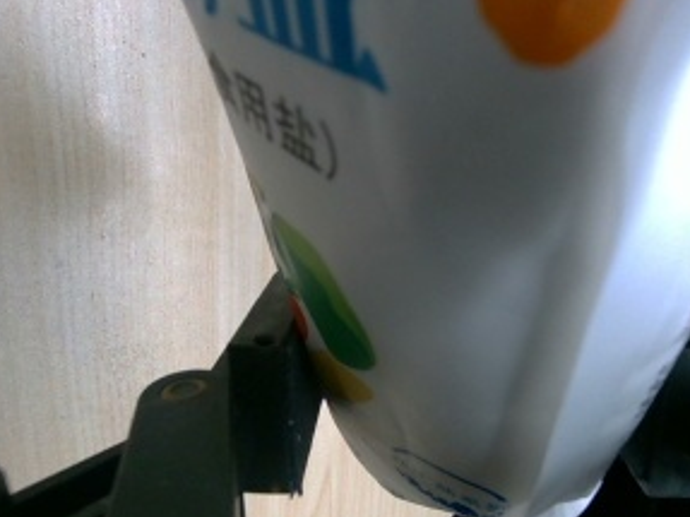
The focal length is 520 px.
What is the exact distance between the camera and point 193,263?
19.2 centimetres

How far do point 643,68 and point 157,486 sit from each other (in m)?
0.059

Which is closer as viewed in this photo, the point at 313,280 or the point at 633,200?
the point at 633,200

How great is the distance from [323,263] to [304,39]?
2.5 cm

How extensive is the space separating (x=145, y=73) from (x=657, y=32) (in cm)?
15.8

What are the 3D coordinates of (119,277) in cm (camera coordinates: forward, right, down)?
(17.3, -7.0, 0.6)

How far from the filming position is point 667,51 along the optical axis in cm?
3.5

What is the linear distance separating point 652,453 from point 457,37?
6.9 cm

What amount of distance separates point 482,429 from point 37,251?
0.137 meters

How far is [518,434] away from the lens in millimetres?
64

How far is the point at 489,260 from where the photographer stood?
0.162 feet

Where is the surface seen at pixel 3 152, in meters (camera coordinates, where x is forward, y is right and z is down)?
(0.143, -0.086, -0.027)

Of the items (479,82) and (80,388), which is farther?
(80,388)

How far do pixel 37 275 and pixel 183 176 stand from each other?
0.052 meters

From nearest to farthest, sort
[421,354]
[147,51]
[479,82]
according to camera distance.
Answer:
[479,82]
[421,354]
[147,51]

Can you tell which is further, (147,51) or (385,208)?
(147,51)

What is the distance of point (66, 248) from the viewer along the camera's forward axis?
0.159 m

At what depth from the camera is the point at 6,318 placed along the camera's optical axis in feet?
0.499

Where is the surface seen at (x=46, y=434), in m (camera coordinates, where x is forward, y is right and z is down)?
(0.167, -0.089, 0.053)

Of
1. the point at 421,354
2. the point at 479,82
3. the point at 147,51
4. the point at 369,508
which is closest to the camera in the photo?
the point at 479,82

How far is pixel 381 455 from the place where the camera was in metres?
0.080

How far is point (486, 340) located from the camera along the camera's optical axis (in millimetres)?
56

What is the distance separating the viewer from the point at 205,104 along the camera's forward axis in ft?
0.591
